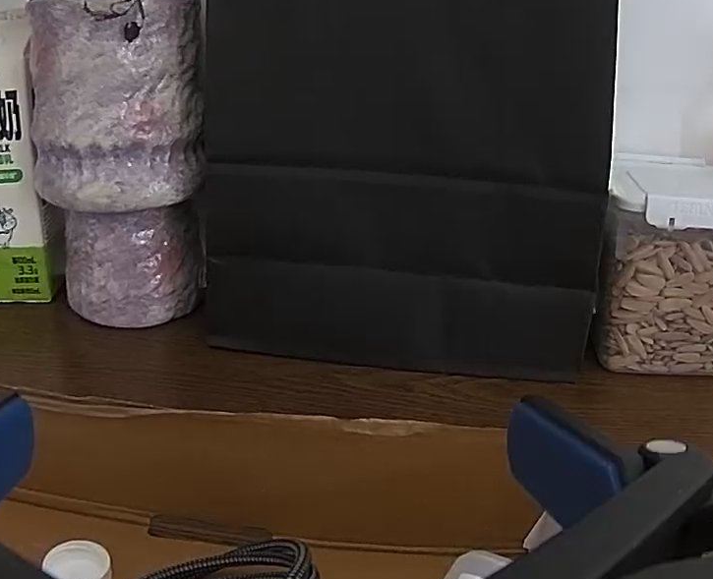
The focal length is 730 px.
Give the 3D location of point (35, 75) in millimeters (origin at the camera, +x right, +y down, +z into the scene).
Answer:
(-219, -146, 455)

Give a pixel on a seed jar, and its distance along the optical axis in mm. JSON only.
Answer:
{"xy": [676, 273], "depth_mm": 440}

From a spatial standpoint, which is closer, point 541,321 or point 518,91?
point 518,91

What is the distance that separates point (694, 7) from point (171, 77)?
38.2 centimetres

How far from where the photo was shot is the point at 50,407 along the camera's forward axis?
0.314 metres

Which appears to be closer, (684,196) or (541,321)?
(684,196)

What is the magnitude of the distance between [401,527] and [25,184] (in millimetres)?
385

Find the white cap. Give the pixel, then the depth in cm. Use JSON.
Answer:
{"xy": [79, 565], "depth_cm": 28.7}

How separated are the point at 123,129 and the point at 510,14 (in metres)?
0.257

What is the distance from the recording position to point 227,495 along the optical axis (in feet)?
1.058

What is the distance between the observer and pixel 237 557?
28.9cm

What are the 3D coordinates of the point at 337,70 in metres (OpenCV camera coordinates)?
(-0.010, -0.133, 0.432)

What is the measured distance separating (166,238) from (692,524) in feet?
1.553

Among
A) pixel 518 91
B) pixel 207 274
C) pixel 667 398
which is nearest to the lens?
pixel 518 91

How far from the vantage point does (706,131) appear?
0.506 meters

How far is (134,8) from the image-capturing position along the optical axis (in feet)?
1.394

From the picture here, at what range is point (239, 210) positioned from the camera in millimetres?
470

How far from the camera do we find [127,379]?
466mm

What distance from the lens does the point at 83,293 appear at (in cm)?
52.5
